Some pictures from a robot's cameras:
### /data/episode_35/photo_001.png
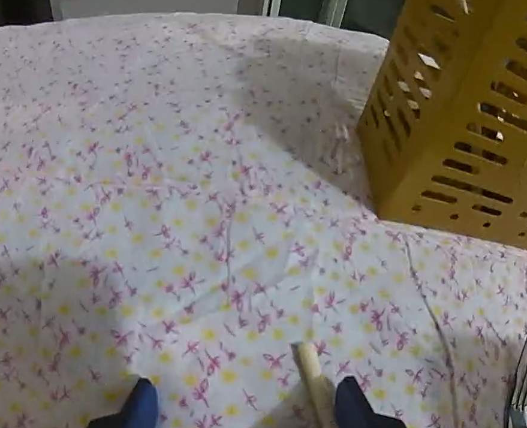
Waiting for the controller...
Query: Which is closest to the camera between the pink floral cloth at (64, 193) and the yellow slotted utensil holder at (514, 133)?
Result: The yellow slotted utensil holder.
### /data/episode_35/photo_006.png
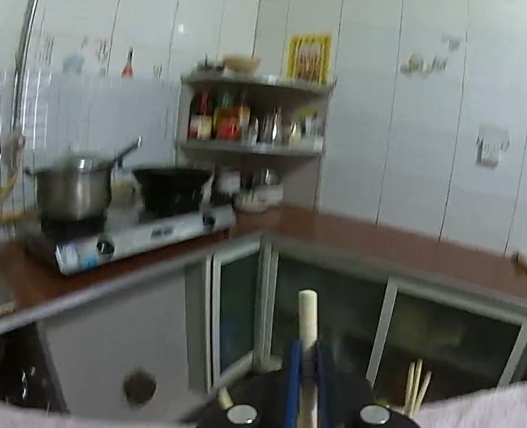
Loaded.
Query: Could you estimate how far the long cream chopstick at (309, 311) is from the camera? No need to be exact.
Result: Approximately 5 inches.
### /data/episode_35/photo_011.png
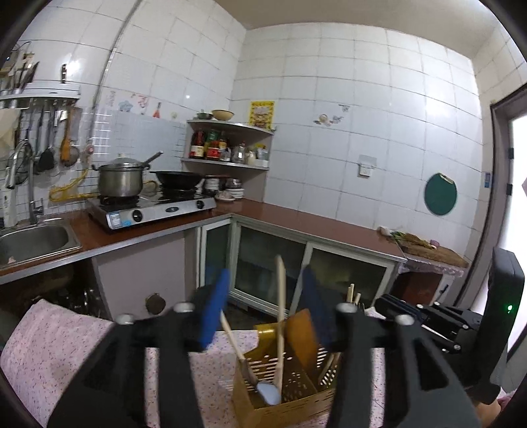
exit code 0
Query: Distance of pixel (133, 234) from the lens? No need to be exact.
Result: Approximately 28 inches.
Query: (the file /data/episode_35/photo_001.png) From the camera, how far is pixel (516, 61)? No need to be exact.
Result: Approximately 4 inches.
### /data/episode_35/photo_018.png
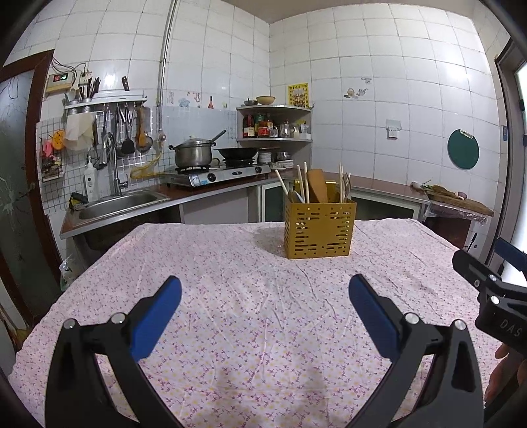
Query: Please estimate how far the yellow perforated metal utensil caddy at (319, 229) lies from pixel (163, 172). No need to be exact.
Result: Approximately 52 inches.
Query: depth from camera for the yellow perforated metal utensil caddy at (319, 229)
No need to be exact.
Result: Approximately 17 inches.
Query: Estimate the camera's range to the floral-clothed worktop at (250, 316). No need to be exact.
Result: Approximately 11 inches.
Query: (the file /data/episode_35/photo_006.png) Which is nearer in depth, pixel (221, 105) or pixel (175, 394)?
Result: Pixel (175, 394).
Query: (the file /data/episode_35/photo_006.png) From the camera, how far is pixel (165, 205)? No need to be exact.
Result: Approximately 49 inches.
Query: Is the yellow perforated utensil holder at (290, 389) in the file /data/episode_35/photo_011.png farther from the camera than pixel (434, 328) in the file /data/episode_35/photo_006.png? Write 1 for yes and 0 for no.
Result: 0
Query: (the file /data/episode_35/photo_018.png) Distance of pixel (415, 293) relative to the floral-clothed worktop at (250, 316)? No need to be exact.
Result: Approximately 12 inches.
